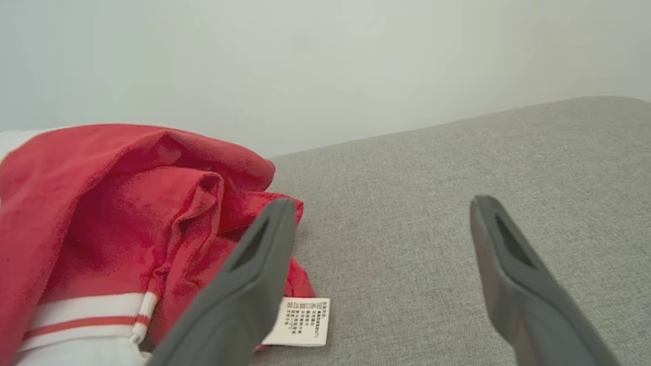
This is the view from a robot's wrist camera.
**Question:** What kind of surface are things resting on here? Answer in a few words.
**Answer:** A grey fabric surface

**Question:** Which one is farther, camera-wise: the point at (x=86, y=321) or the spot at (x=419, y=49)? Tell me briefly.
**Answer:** The spot at (x=419, y=49) is further.

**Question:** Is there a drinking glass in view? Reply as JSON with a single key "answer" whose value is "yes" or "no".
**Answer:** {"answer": "no"}

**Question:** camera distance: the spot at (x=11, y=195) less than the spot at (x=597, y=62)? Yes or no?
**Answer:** yes

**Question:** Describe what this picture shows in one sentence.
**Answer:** A bunched-up red and white cloth item with a white printed tag lies on a grey fabric surface against a pale wall, with two grey gripper fingers in the foreground.

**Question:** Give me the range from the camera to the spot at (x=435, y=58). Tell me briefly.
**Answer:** The depth is 24.0 inches.

